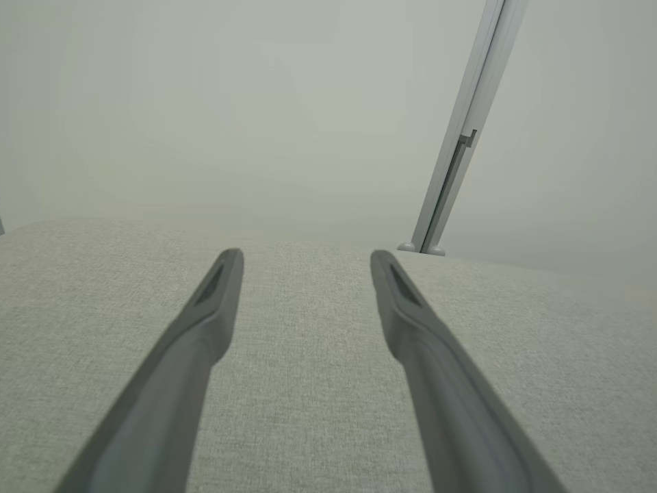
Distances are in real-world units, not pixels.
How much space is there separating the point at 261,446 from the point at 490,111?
0.689 metres

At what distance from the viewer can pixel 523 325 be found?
33.9 cm

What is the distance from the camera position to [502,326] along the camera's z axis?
0.333 metres

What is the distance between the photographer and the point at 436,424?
63 millimetres

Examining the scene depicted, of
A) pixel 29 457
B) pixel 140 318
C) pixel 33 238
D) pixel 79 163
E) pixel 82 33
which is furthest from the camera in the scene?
pixel 79 163

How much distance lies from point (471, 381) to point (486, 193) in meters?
0.753

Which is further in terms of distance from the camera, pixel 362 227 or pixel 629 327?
pixel 362 227

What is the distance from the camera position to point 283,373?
0.243 metres

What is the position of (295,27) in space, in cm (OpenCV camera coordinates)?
(-5.8, -38.9, 57.4)

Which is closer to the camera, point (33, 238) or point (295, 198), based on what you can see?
point (33, 238)

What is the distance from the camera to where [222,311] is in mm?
79

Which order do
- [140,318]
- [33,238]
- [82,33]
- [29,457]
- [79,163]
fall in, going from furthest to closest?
[79,163], [82,33], [33,238], [140,318], [29,457]

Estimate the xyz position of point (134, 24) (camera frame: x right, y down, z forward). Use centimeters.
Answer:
(-34.8, -39.8, 56.5)

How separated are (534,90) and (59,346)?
0.797 m

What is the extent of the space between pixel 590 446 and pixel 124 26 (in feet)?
2.737

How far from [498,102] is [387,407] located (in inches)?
24.88

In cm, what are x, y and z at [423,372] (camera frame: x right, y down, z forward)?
(1.9, 2.6, 7.0)

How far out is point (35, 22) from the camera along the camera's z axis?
555mm

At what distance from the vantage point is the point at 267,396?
0.225m

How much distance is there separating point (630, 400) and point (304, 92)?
2.038 feet

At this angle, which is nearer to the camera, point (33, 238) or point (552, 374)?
point (552, 374)

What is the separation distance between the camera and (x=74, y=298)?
28.1 cm

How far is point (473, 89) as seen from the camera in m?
0.630
